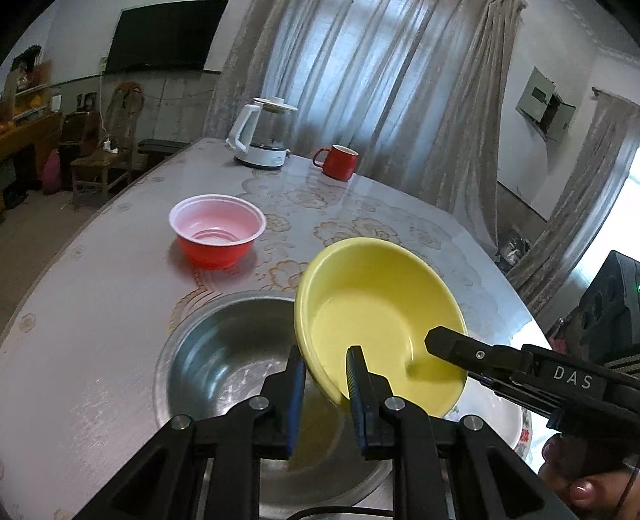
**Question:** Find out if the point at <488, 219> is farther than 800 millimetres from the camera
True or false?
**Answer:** true

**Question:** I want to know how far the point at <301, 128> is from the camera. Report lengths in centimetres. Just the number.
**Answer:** 167.3

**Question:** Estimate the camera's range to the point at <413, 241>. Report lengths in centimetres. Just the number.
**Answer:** 56.8

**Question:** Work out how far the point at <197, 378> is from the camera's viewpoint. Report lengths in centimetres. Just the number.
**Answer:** 16.0

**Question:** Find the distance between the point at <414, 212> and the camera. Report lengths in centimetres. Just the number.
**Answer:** 74.9

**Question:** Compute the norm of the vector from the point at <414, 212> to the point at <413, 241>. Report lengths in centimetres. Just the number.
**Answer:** 22.1

